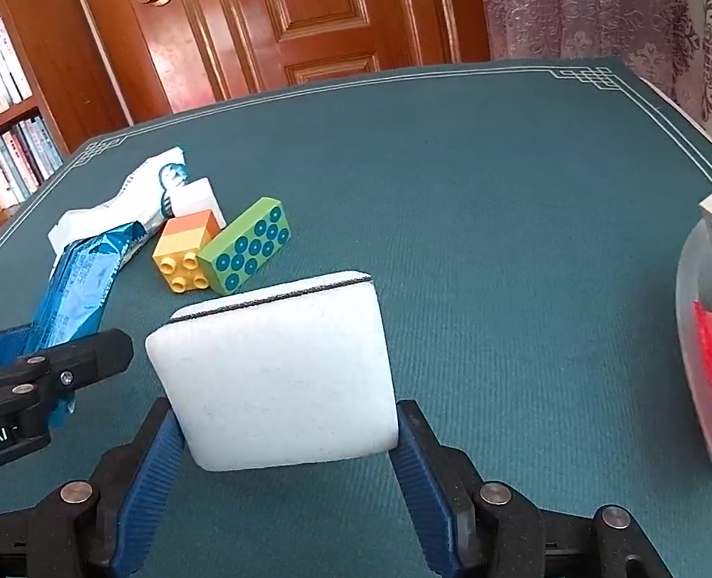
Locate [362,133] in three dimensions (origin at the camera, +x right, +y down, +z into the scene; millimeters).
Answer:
(9, -137, 369)

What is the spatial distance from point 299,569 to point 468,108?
38.2cm

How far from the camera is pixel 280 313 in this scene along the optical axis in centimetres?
10.0

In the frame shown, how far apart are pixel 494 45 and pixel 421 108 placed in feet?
0.837

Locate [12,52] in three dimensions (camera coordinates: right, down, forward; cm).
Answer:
(-72.5, -53.5, 63.2)

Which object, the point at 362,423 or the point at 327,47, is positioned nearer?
the point at 362,423

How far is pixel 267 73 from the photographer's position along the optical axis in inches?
32.55

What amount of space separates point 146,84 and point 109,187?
60.9cm

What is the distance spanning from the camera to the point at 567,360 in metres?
0.178

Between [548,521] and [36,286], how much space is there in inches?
15.16

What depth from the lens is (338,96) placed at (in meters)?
0.447

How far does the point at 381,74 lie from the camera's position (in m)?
0.482

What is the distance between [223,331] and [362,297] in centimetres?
3.3

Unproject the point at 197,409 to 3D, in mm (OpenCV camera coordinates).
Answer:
(-39, 30, 101)

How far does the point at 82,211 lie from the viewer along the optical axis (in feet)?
0.845

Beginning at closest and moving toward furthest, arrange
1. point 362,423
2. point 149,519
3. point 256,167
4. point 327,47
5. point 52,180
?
1. point 149,519
2. point 362,423
3. point 256,167
4. point 52,180
5. point 327,47

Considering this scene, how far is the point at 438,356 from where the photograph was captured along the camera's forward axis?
0.193 metres

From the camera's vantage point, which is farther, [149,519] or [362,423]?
[362,423]

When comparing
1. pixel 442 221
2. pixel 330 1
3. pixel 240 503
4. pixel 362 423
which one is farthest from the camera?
pixel 330 1

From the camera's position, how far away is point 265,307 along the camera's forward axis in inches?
3.97

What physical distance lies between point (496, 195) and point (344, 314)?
0.680 feet

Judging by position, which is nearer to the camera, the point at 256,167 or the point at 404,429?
the point at 404,429

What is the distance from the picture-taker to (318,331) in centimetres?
10.0
